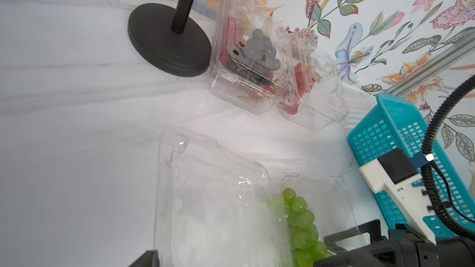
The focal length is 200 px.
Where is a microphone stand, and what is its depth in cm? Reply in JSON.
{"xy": [170, 47], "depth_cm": 26.2}
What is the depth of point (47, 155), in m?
0.17
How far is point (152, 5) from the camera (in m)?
0.28
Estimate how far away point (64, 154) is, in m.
0.17
